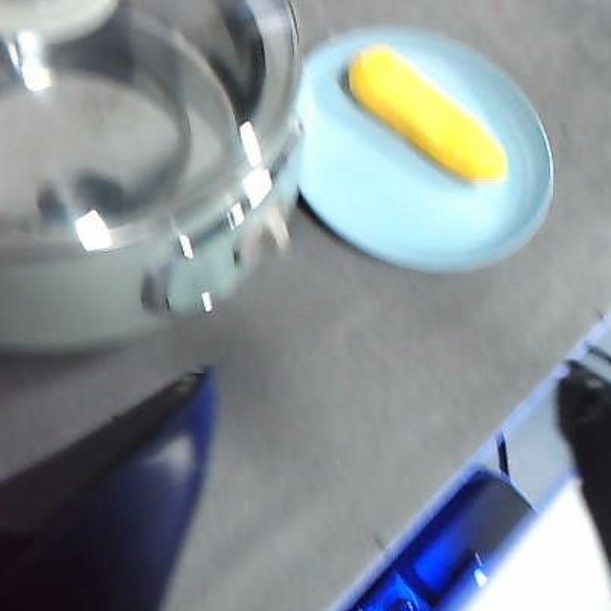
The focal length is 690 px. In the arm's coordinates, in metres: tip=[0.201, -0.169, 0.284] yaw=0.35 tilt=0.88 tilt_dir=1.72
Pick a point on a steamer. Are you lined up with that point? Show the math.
Steamer: at (43, 282)
Going straight down, the gripper lands at: (267, 540)
Error right in the picture ≈ -0.109 m
Error up in the picture ≈ 0.086 m
Picture right, in the arm's axes = (cos(yaw), sin(yaw)) = (cos(0.35), sin(0.35)) = (0.939, 0.343)
Picture up, in the arm's axes = (-sin(yaw), cos(yaw)) = (-0.343, 0.939)
Move = error right × picture right + error up × picture up = -0.109 × (0.939, 0.343) + 0.086 × (-0.343, 0.939) = (-0.132, 0.043) m
New position = tip + move = (0.201, -0.169) + (-0.132, 0.043) = (0.069, -0.126) m
Length of the move = √((-0.132)² + 0.043²) = 0.139 m
Lined up (within 0.02 m)? 0.139 ≥ 0.02, so no
